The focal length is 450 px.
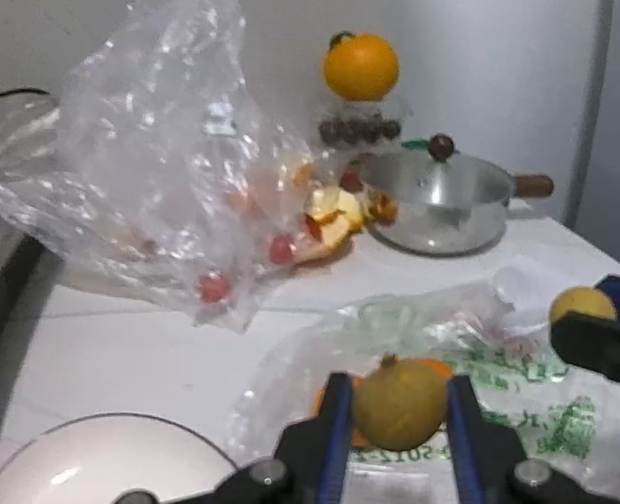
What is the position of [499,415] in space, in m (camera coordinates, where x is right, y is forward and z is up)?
(0.116, 0.245, -0.103)

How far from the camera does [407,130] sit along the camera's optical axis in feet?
2.302

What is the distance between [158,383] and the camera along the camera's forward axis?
0.980 feet

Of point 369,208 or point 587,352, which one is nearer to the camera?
point 587,352

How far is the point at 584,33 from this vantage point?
686 millimetres

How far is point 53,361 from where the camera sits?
1.047 ft

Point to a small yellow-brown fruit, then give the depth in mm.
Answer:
(400, 426), 103 mm

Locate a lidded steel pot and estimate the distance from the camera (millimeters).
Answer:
(440, 205), 399 millimeters

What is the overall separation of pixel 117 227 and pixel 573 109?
849mm

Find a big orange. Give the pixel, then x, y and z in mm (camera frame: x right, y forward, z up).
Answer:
[361,67], at (56, 508, 226)

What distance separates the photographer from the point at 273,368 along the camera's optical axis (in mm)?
247

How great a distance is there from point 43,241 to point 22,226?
2.7 centimetres

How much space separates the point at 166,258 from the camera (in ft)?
1.189

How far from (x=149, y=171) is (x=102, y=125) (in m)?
0.056

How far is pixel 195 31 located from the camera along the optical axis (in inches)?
12.89

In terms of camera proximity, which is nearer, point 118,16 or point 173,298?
point 173,298

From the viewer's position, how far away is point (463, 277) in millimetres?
396

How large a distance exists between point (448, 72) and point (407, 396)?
0.683 metres

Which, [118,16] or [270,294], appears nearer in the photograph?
[270,294]

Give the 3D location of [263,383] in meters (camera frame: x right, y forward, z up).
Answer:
(-0.028, 0.242, -0.073)

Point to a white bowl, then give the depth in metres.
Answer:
[59, 462], 0.211 metres

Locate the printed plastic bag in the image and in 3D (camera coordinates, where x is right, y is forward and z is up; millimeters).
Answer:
(545,426), at (141, 229, -108)
